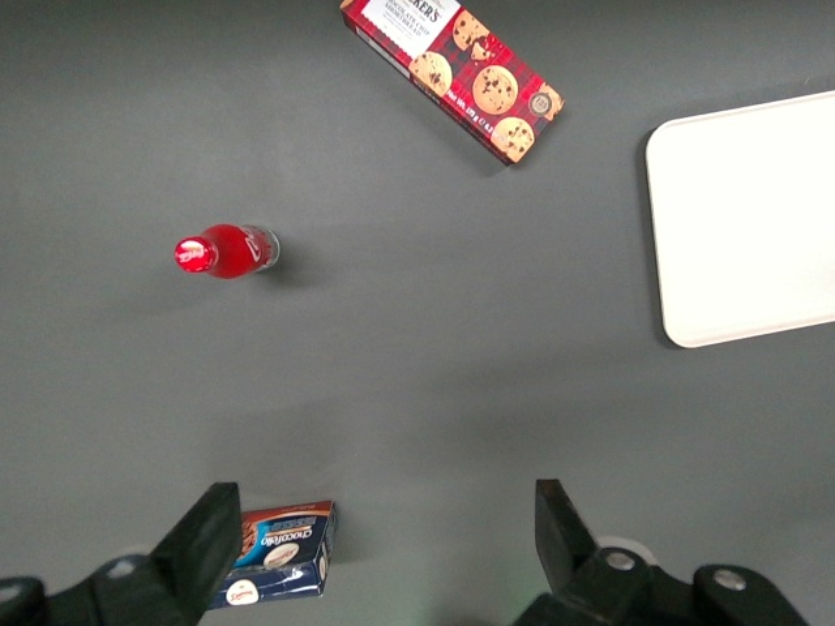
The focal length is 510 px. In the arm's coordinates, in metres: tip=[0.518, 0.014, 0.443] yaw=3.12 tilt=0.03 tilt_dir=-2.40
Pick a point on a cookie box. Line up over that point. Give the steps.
Cookie box: pixel (281, 554)
Where the gripper would land: (399, 316)
Gap right in the picture ≈ -0.122 m
Gap up in the picture ≈ -0.229 m
Picture right, in the arm's axes = (cos(yaw), sin(yaw)) = (cos(3.12), sin(3.12)) = (-1.000, 0.022)
Picture up, in the arm's axes = (-sin(yaw), cos(yaw)) = (-0.022, -1.000)
Move = gap right · picture right + gap up · picture up = -0.122 · (-1.000, 0.022) + (-0.229) · (-0.022, -1.000) = (0.127, 0.226) m
Target = tip + move = (0.518, 0.014) + (0.127, 0.226) = (0.645, 0.240) m
Length of the move = √(0.127² + 0.226²) = 0.259 m
Lined up to begin with (within 0.02 m)? 0.259 ≥ 0.02, so no
